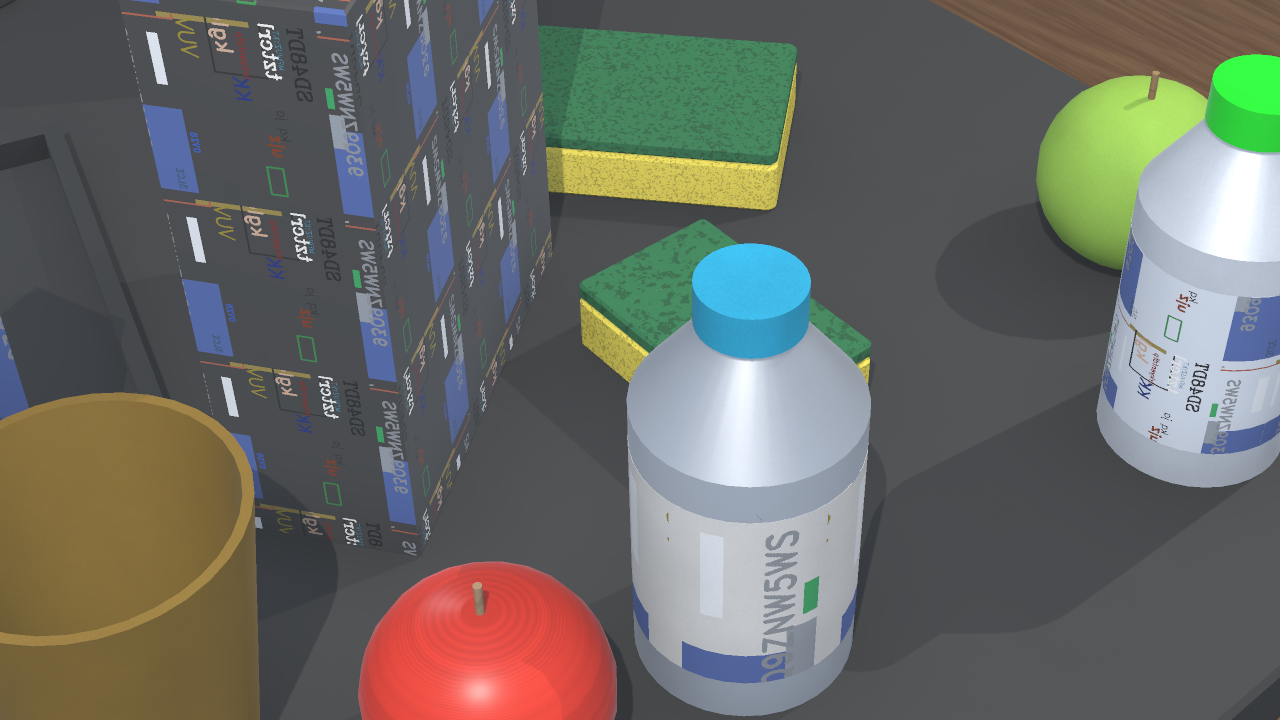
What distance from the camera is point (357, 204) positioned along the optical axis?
528 mm

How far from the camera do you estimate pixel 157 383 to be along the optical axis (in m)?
0.660

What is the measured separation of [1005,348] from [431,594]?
0.249 metres

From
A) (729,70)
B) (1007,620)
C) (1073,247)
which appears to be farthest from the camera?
(729,70)

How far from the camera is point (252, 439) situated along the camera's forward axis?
60.2 cm

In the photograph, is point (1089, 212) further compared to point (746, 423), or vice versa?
point (1089, 212)

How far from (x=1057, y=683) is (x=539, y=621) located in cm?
16.0

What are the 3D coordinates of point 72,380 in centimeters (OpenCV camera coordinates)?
(-19.2, 0.7, 67.9)

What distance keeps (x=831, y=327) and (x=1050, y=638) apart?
0.126m

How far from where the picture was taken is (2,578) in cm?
53.7

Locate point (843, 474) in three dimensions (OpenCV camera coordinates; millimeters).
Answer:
(53, 30, 521)

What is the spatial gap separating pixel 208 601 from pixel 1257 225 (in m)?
0.309

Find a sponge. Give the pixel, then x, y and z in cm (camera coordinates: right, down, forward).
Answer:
(666,116), at (1.0, -9.0, 74.3)

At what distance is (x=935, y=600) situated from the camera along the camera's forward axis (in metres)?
0.603

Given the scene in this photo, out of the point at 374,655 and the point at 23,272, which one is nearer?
the point at 374,655

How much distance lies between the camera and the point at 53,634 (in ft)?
1.833

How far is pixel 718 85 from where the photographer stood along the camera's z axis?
2.485ft

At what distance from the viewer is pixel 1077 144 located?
0.683 meters
